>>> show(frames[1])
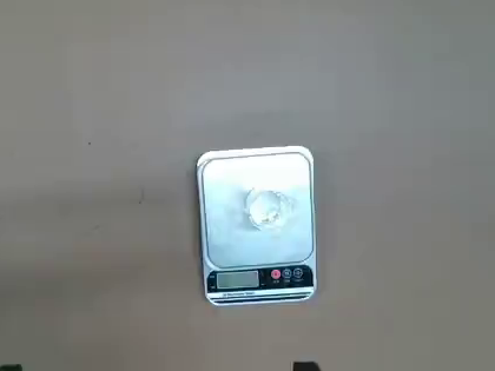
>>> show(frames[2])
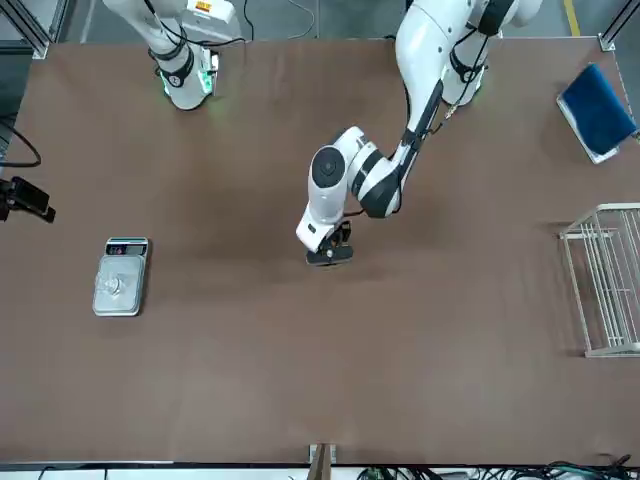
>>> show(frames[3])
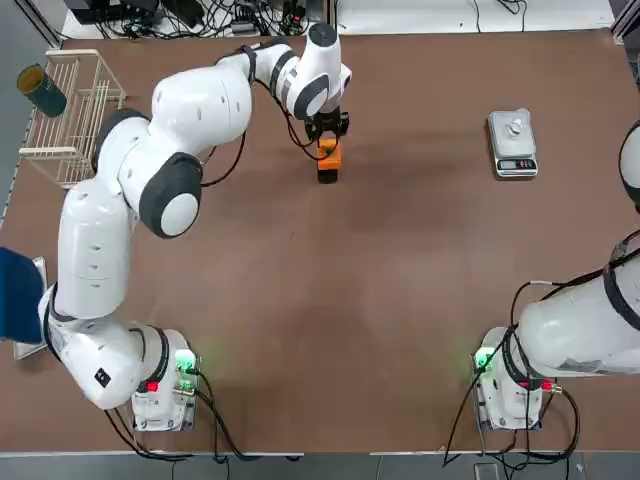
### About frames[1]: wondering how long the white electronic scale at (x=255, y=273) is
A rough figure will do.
Around 20 cm, longest side.

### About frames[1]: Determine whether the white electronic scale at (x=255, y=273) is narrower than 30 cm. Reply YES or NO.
YES.

